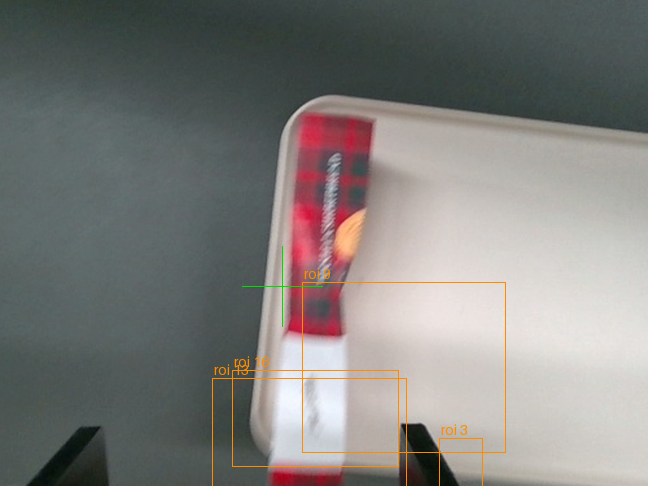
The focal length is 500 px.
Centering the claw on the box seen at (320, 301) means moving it 31 millimetres right and 16 millimetres up.
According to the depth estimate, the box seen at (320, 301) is 271 millimetres from the camera.
